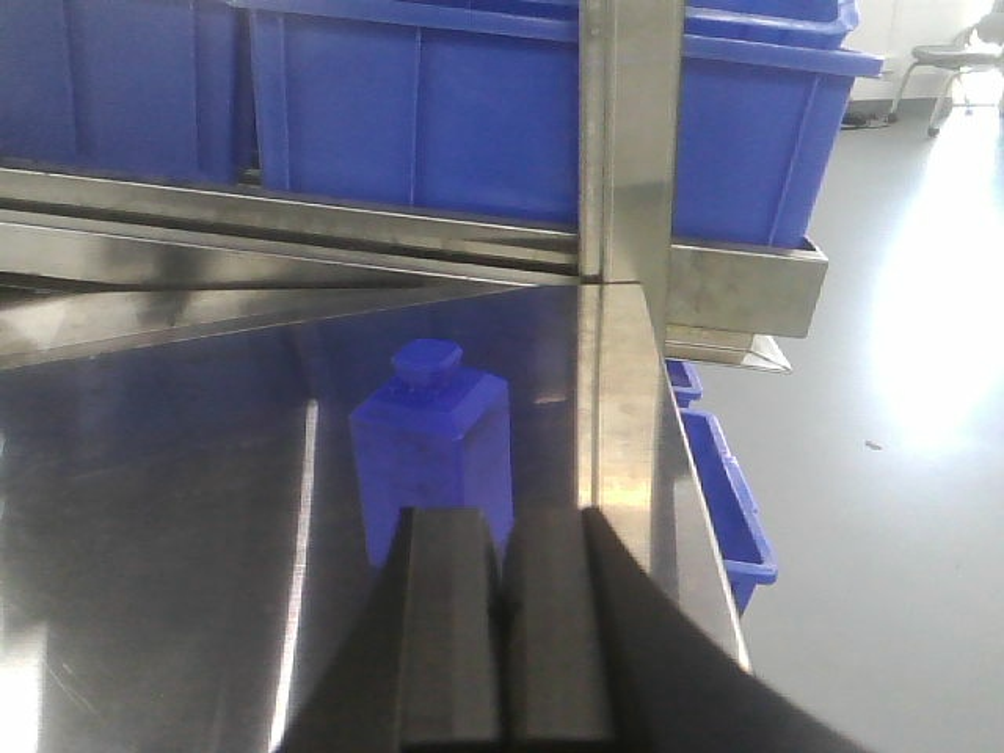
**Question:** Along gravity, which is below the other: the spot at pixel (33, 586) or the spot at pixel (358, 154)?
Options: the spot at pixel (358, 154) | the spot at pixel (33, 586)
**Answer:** the spot at pixel (33, 586)

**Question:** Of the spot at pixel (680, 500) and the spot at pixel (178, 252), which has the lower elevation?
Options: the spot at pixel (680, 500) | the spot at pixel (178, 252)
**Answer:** the spot at pixel (680, 500)

